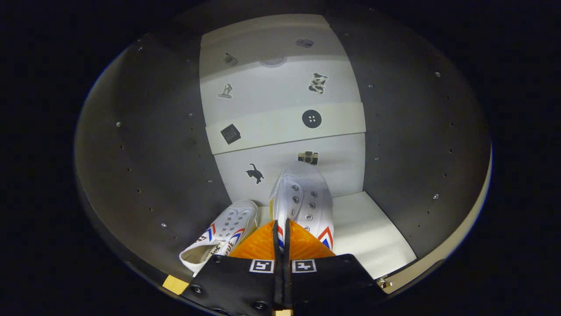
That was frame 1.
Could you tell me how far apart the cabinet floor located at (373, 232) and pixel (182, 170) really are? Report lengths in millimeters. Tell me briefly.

It comes to 335 millimeters.

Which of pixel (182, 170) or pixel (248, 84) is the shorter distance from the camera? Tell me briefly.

Closer: pixel (182, 170)

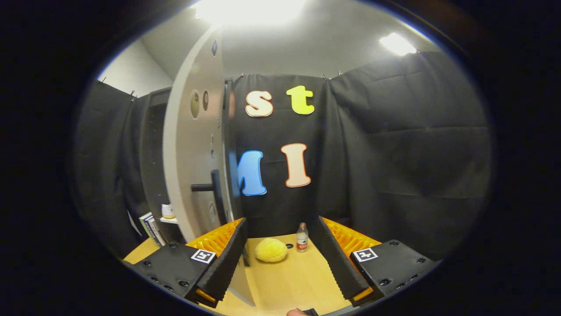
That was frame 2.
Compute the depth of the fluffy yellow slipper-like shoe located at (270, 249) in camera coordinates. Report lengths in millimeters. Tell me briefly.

It's 503 millimeters away.

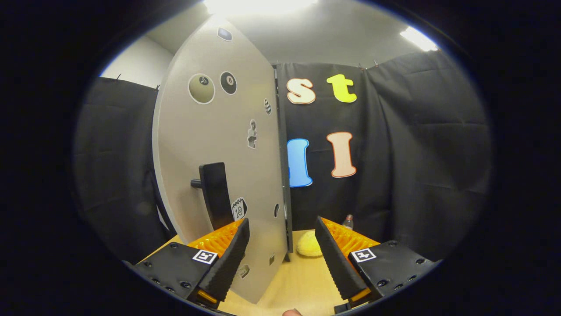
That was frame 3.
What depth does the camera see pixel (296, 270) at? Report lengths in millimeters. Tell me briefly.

423 millimeters.

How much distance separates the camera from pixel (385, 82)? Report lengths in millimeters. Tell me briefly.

Depth: 561 millimeters.

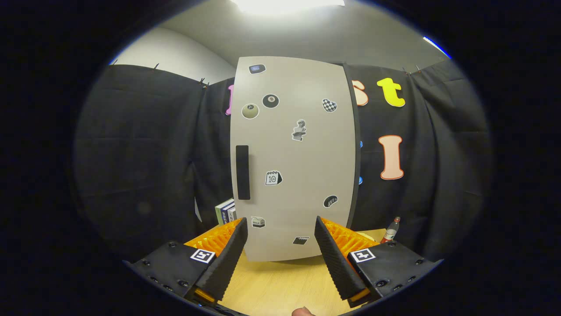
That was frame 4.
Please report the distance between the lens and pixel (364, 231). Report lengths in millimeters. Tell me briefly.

Depth: 651 millimeters.

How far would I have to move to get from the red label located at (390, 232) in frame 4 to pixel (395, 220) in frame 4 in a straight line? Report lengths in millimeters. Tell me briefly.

About 75 millimeters, straight-line.

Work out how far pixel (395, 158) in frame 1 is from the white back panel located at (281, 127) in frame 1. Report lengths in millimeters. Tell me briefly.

219 millimeters or so.

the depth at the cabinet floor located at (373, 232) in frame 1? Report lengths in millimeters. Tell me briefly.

Somewhere near 181 millimeters.

